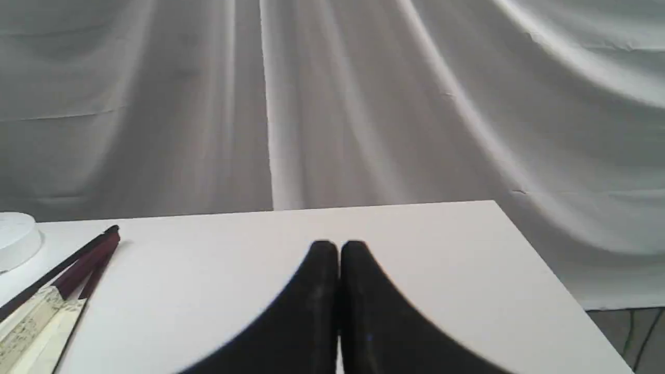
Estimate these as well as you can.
Query: Need depth of the fan located at [57, 285] from the camera.
Result: Around 0.50 meters.
Query: Please tell me the depth of point [533, 31] as seen from the camera.
Result: Around 1.34 meters.
Query: What depth would a depth sensor at the camera report for point [300, 349]?
Result: Around 0.07 meters.
Query: Which of the two, point [276, 106] or point [174, 234], is further from the camera?
Result: Point [276, 106].
Query: I need to know: is point [436, 199] over 2 meters from the camera?
Result: No.
Query: Checking: how far is point [642, 65] from my camera right now?
Result: Around 1.36 meters.
